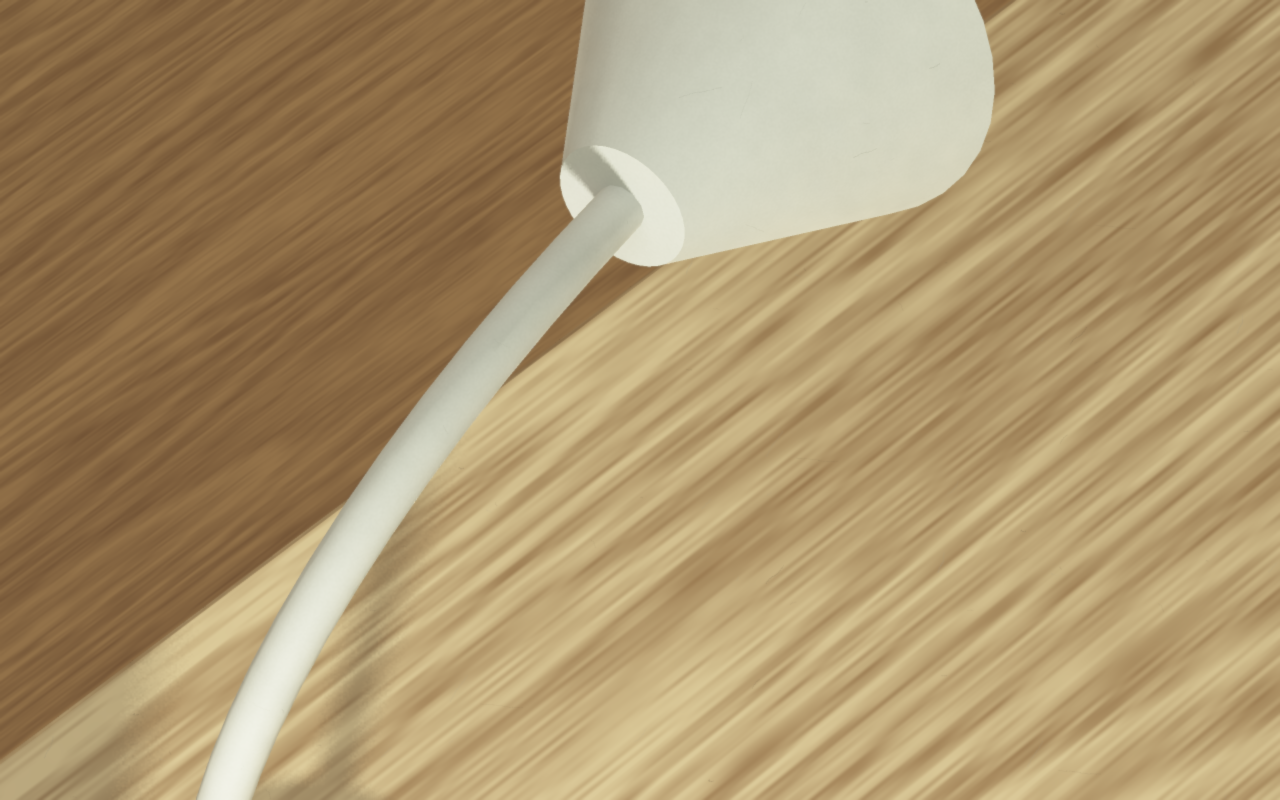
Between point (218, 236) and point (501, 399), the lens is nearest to point (501, 399).
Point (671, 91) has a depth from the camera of 66cm.
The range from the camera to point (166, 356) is 181cm.
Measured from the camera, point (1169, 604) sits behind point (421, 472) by 41cm.
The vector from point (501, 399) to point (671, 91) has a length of 41cm.
